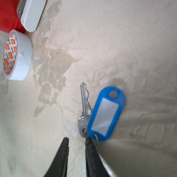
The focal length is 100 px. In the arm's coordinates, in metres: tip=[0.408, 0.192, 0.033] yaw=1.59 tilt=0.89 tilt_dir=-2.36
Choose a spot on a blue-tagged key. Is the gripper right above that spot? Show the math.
Blue-tagged key: pixel (84, 107)
Going straight down, the gripper lands at: (85, 139)
Offset right in the picture ≈ 0.003 m
Offset up in the picture ≈ 0.031 m
Picture right, in the arm's axes = (cos(yaw), sin(yaw)) = (cos(1.59), sin(1.59)) = (-0.019, 1.000)
Picture up, in the arm's axes = (-sin(yaw), cos(yaw)) = (-1.000, -0.019)
Move = offset right * picture right + offset up * picture up = 0.003 * (-0.019, 1.000) + 0.031 * (-1.000, -0.019) = (-0.031, 0.002) m
Target = tip + move = (0.408, 0.192) + (-0.031, 0.002) = (0.377, 0.194) m
Length of the move = sqrt((-0.031)^2 + 0.002^2) = 0.031 m
Lined up (within 0.02 m)? 0.031 >= 0.02, so no
